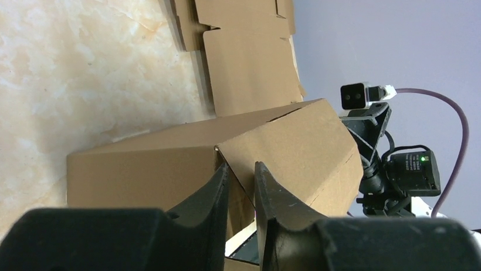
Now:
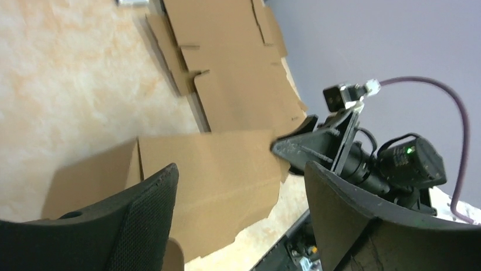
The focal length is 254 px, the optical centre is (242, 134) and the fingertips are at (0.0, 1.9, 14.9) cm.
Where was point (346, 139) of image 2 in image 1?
[382, 131]
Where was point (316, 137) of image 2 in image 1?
[357, 122]
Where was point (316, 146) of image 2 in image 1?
[358, 130]
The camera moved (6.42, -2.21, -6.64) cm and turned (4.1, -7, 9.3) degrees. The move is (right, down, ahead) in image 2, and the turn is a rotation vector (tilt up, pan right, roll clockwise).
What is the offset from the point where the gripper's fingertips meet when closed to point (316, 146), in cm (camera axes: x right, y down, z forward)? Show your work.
In image 1: (358, 130)
Lens distortion: small
With the camera's turn undone = (358, 130) rotated by (-4.1, 7, -9.3) degrees = (397, 126)
Disparity in x = 397 - 316 = 81 px
Pixels from centre = 397 - 242 = 155 px
Depth = (focal length * move right - pixels from centre * move ahead) / disparity = (254 * 6.42 - 155 * (-6.64)) / 81 = (1630.68 - (-1029.2)) / 81 = 2659.88 / 81 = 32.8 cm
Right of the camera = (x - centre x) * depth / focal length = (316 - 242) * 32.8 / 254 = 9.6 cm
Down from the camera = (y - centre y) * depth / focal length = (146 - 134) * 32.8 / 254 = 1.5 cm
From the fingertips = (right, down, depth) - fingertips = (9.6, 1.5, 32.8) - (0.0, 1.9, 14.9) = (9.6, -0.4, 17.9) cm
Between the fingers? no
